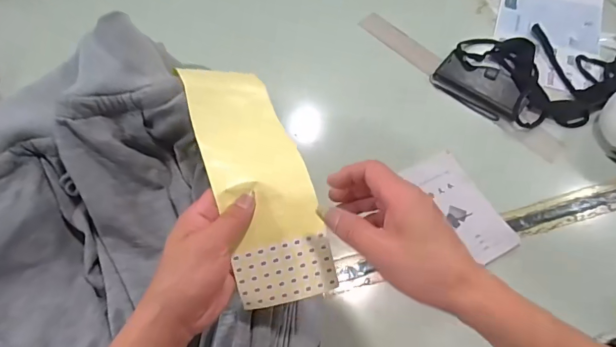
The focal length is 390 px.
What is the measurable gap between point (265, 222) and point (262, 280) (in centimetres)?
5.2

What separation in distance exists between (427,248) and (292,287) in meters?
0.14

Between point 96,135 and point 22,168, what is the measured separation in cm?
8.8

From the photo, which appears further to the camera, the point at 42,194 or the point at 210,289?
the point at 42,194

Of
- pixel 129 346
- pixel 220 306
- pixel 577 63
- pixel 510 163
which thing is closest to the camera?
pixel 129 346

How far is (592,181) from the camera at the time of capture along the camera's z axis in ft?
2.15

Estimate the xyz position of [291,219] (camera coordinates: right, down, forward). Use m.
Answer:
(-0.015, 0.042, 0.360)

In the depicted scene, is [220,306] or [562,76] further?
[562,76]

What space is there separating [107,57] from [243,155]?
0.16 m

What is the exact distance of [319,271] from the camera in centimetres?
36.2

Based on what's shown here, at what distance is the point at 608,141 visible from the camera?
66.2 cm

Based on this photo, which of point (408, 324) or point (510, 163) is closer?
point (408, 324)

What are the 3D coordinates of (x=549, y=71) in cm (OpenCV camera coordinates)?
(47.0, -19.8, 76.0)

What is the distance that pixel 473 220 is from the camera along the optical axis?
0.62 metres

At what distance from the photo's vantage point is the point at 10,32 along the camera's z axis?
803mm

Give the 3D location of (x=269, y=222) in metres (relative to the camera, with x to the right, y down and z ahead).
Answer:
(-0.035, 0.045, 0.357)

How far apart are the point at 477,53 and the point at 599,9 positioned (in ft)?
1.11

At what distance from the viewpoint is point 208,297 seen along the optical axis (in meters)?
0.30

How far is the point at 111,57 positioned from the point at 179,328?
0.843 feet

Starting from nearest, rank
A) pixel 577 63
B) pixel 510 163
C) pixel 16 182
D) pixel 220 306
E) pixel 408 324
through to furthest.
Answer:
pixel 220 306 → pixel 16 182 → pixel 408 324 → pixel 510 163 → pixel 577 63

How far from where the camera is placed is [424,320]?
1.881 ft

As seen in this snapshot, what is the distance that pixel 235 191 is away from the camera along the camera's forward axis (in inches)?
13.84

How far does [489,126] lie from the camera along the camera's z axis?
0.72 meters
